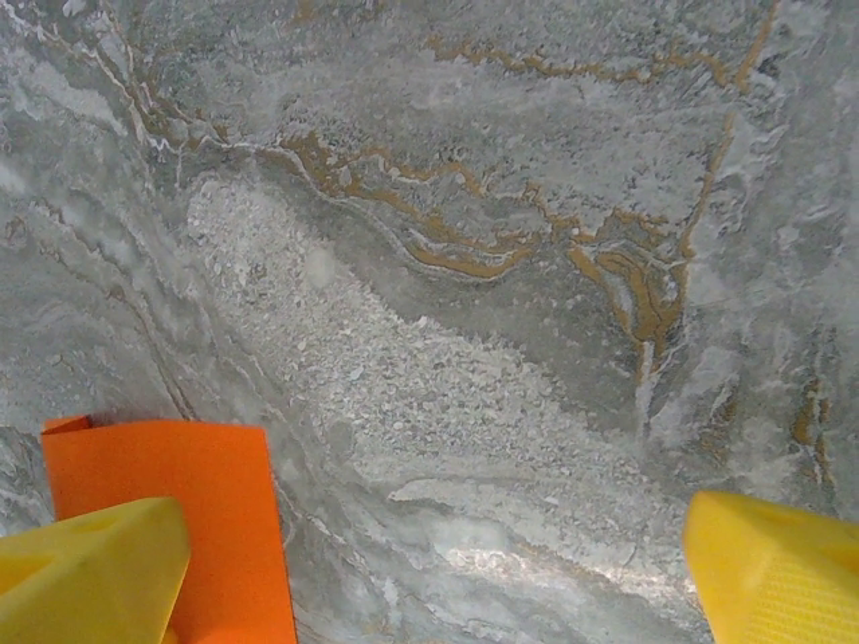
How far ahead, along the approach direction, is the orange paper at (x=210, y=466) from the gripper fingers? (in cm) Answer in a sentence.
The forward distance from the fingertips along the gripper's axis to the orange paper at (x=210, y=466) is 9.2 centimeters.
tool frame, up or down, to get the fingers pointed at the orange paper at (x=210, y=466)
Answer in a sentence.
To aim directly at the orange paper at (x=210, y=466), the end effector must shift, in its own frame, down.
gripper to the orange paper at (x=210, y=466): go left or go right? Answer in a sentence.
The orange paper at (x=210, y=466) lies to the gripper's left.
